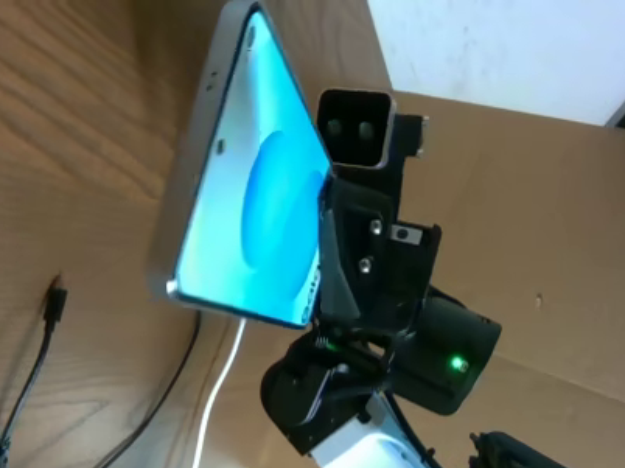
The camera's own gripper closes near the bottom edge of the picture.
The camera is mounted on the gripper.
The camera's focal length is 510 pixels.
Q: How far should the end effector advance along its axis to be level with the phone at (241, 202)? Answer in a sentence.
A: To be level with the phone at (241, 202), the gripper must still advance 54 millimeters.
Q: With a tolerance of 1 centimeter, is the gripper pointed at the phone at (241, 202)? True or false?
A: false
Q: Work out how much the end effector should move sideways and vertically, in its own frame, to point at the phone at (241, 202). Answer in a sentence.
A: The sideways and vertical offset from the gripper's axis to the phone at (241, 202) is 2 millimeters right and 33 millimeters up.
